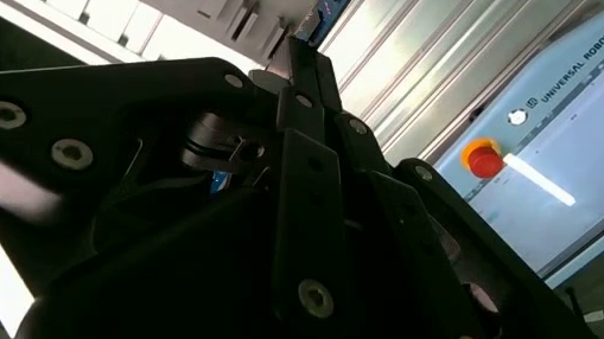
Input: How wide is the red button, for grasping purposes?
[a] 2.9cm [b] 1.4cm
Output: a
